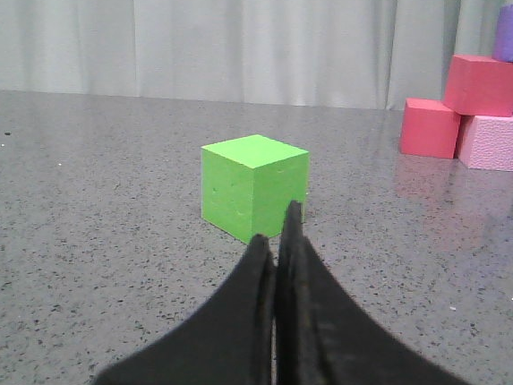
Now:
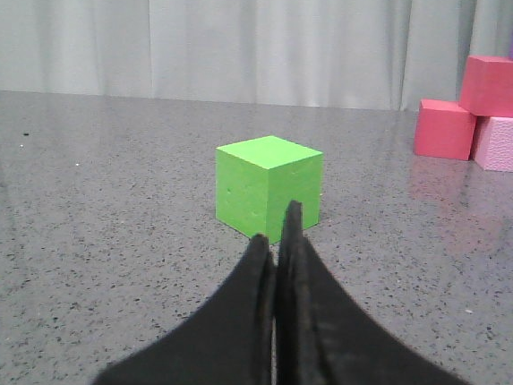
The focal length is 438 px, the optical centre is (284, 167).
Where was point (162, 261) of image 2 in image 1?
[146, 262]
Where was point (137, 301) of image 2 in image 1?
[120, 302]
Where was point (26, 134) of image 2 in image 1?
[7, 134]
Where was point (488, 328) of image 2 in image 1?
[472, 324]
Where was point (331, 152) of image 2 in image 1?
[318, 151]
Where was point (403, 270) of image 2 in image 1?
[388, 268]
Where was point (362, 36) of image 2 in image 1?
[348, 35]
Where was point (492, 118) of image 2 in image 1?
[476, 117]
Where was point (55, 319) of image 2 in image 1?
[36, 321]
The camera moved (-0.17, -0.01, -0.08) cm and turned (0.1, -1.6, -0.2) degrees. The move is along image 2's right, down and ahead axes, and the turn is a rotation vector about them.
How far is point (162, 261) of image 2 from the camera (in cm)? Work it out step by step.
In image 1: (146, 262)
Lens distortion: small
Without the rotation = (146, 262) rotated by (-0.1, 1.6, 0.2) degrees = (159, 262)
Shift in x = 159 - 162 = -3 px, too small to triangulate
Depth: about 29.8 cm
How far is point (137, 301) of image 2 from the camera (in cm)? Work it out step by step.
In image 1: (120, 302)
Lens distortion: small
Without the rotation = (120, 302) rotated by (-0.1, 1.6, 0.2) degrees = (133, 301)
Shift in x = 133 - 137 = -4 px, too small to triangulate
Depth: about 25.8 cm
